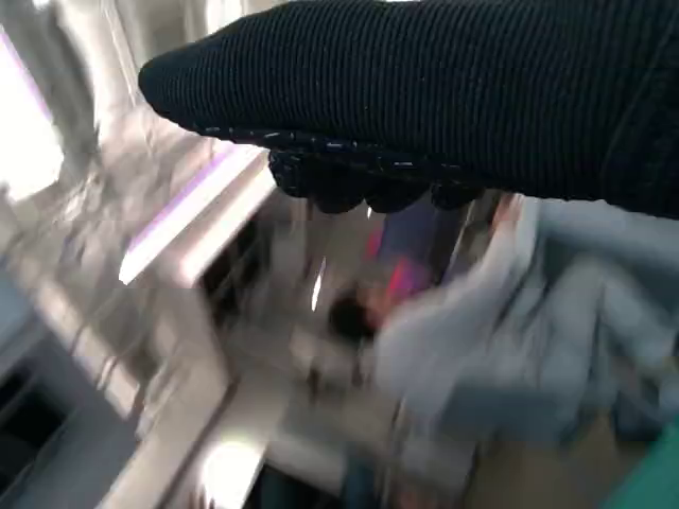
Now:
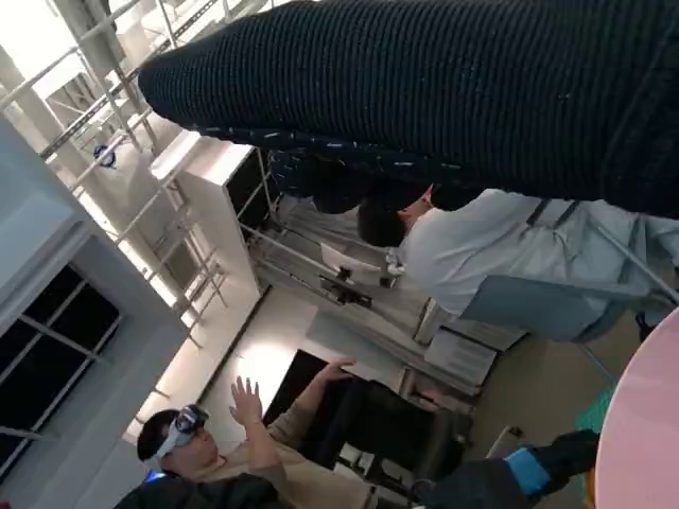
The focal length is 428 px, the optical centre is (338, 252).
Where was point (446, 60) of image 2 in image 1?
on the gripper
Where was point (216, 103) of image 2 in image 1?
on the gripper
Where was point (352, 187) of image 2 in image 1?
on the gripper
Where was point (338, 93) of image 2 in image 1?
on the gripper
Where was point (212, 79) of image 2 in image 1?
on the gripper
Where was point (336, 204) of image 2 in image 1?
on the gripper
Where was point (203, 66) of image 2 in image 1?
on the gripper
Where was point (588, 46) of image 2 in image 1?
on the gripper
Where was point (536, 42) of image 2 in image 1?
on the gripper
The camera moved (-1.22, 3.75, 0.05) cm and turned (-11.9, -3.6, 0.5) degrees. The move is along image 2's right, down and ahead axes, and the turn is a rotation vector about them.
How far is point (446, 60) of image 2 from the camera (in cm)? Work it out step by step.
Match in image 1: it moves with the camera, so can't triangulate
Estimated depth ≈ 6.5 cm
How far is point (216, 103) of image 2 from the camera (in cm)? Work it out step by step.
Match in image 1: it moves with the camera, so can't triangulate
Estimated depth ≈ 8.0 cm
